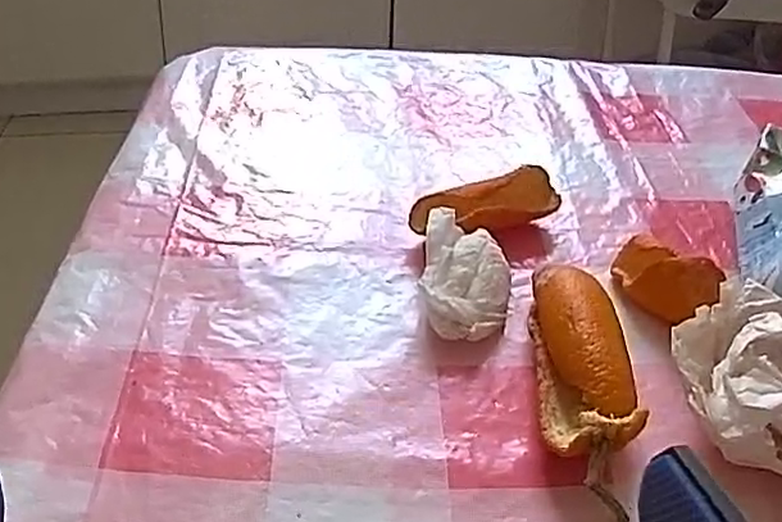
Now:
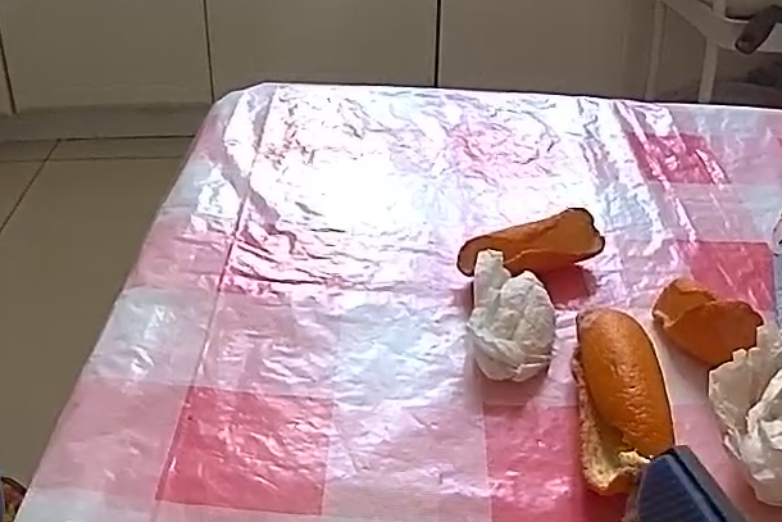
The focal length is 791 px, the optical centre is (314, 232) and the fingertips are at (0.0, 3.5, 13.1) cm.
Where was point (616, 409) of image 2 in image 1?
[575, 368]
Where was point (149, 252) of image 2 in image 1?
[93, 216]
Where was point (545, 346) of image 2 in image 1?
[500, 305]
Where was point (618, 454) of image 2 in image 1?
[578, 414]
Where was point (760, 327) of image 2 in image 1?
[723, 283]
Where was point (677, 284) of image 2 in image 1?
[636, 240]
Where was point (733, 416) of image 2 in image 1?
[697, 373]
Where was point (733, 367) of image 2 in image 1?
[696, 323]
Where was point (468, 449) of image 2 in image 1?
[422, 411]
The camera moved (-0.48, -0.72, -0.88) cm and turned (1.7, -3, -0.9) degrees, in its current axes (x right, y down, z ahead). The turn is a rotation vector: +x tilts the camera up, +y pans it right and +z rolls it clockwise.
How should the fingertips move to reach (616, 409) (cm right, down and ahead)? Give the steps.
Same point in image 1: (575, 368)
Lens distortion: too large to triangulate
Depth ~ 25.1 cm
Right of the camera ~ 10.3 cm
Down from the camera ~ 6.0 cm
Offset = (right, down, depth) - fingertips = (10.3, 6.0, 25.1) - (0.0, 3.5, 13.1) = (10.3, 2.5, 12.0) cm
Between the fingers? no
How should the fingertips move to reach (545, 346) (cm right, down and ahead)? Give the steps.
Same point in image 1: (500, 305)
Lens distortion: too large to triangulate
Depth ~ 29.7 cm
Right of the camera ~ 9.0 cm
Down from the camera ~ 4.5 cm
Offset = (right, down, depth) - fingertips = (9.0, 4.5, 29.7) - (0.0, 3.5, 13.1) = (9.0, 1.0, 16.6) cm
Between the fingers? no
